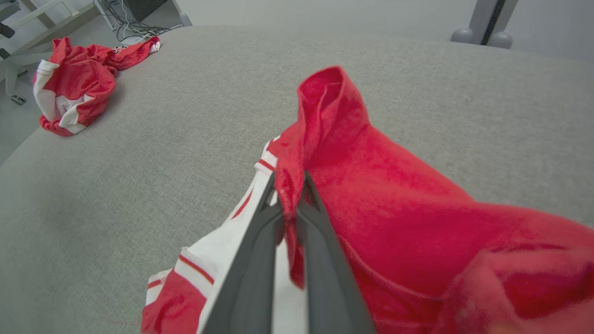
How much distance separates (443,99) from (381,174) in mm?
119

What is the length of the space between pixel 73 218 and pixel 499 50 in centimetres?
48.8

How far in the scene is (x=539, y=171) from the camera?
0.500 ft

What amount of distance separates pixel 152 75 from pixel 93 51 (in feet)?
0.40

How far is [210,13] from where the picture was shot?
81.9 centimetres

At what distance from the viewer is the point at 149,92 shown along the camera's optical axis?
32.2 cm

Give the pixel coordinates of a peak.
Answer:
(328, 102)

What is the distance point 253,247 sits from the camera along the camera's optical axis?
0.228 feet

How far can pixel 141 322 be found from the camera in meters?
0.15

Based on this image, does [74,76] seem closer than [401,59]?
No

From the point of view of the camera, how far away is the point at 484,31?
0.45 m

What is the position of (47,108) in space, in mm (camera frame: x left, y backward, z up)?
(321, -280, 75)

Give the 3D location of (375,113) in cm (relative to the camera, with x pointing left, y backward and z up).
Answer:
(-7.1, -21.0, 4.9)

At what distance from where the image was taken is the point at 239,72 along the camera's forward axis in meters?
0.30

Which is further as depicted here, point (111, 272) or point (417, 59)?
point (417, 59)

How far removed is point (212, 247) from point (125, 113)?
266 mm

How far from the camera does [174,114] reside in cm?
27.3

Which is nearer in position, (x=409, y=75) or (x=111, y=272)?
(x=111, y=272)
